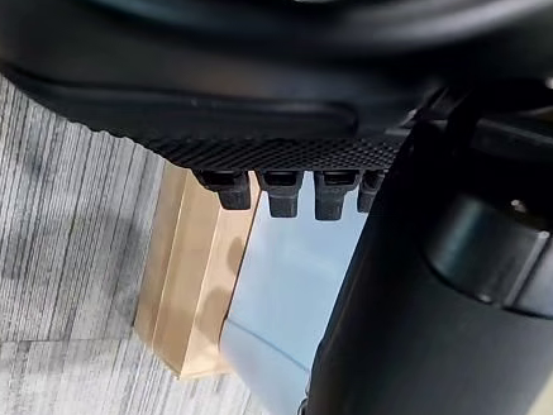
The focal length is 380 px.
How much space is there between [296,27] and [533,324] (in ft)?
0.15

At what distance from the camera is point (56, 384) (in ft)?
1.97

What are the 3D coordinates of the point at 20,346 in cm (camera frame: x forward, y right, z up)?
(56.2, -36.0, -19.8)

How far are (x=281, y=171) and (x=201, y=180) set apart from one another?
1.57 inches

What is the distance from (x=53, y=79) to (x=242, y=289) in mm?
515

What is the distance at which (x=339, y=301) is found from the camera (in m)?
0.07

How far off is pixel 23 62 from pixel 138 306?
661 mm

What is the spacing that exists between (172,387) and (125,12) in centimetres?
81.0

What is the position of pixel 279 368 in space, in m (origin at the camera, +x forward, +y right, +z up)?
(0.459, 0.003, -0.200)

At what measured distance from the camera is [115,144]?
577mm

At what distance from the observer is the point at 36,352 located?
1.886 feet

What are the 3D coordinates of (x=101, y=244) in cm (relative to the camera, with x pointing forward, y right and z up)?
(59.6, -25.8, -5.8)

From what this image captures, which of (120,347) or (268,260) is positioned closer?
(268,260)

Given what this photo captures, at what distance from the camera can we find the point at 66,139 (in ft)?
1.78

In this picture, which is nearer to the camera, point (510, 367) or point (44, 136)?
point (510, 367)

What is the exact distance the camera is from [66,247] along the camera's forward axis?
1.869 feet

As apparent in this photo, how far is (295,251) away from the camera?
19.32 inches

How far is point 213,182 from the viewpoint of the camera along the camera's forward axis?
148 mm

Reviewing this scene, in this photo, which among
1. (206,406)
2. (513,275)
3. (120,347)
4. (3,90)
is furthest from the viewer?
(206,406)

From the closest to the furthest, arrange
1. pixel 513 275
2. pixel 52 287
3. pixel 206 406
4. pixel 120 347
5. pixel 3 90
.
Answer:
pixel 513 275
pixel 3 90
pixel 52 287
pixel 120 347
pixel 206 406

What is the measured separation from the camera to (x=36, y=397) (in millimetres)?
588

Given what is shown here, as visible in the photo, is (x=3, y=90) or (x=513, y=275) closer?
(x=513, y=275)

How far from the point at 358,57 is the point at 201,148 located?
0.06m
